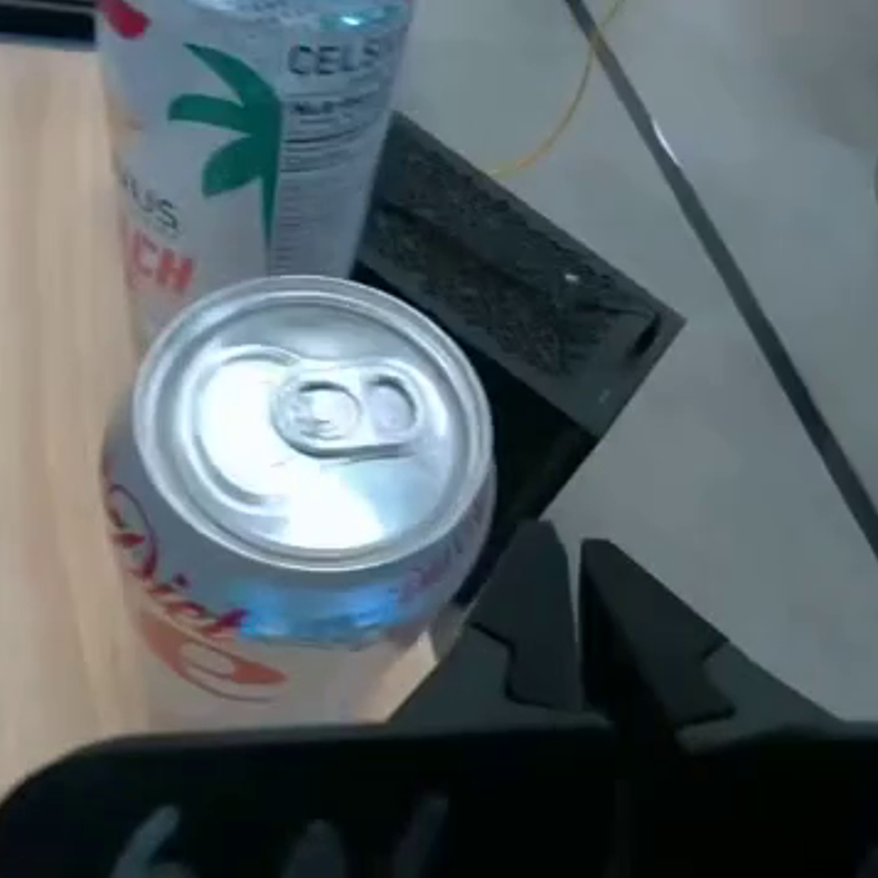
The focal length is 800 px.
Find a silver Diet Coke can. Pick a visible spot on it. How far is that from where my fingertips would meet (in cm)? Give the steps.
Where the fingertips would meet: pixel (584, 579), depth ~ 10.9 cm
Silver Diet Coke can: pixel (296, 446), depth ~ 12.2 cm
Ahead = object depth - fingertip depth = 12.2 - 10.9 = 1.3 cm
Right of the fingertips ~ -4.3 cm
Down from the fingertips ~ -1.8 cm
Distance = sqrt(ahead**2 + right**2 + down**2) = sqrt(1.3**2 + (-4.3)**2 + (-1.8)**2) = 4.8 cm
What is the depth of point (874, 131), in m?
2.621
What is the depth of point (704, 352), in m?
1.811
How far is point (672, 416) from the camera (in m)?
1.678
